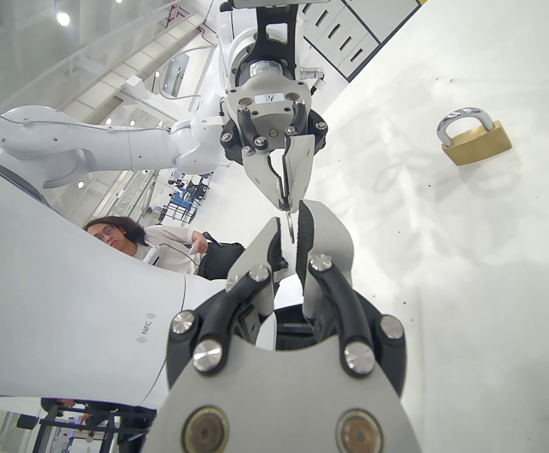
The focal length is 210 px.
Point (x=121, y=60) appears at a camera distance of 3.89 meters.
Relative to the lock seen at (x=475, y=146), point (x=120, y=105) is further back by 3.83 meters.
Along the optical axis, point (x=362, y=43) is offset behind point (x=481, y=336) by 1.63 meters.
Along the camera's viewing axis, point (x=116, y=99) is 3.90 meters out.
